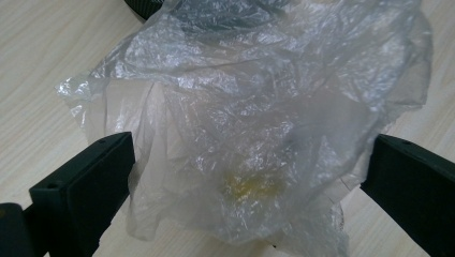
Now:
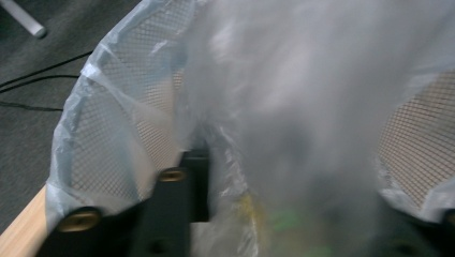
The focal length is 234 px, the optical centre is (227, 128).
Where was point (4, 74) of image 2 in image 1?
out of view
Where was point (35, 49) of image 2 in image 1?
out of view
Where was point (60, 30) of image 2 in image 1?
out of view
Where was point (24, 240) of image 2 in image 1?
out of view
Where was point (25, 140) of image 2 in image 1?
out of view
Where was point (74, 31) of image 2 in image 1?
out of view
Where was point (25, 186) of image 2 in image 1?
out of view
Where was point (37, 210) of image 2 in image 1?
out of view
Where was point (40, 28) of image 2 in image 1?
out of view
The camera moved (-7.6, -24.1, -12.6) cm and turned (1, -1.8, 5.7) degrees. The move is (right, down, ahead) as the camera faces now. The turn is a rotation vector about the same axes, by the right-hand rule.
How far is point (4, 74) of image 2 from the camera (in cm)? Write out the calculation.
Match in image 1: out of view, so can't triangulate
Depth by eye ≈ 126.3 cm
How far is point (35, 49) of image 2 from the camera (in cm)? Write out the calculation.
Match in image 1: out of view, so can't triangulate
Depth by eye ≈ 129.1 cm
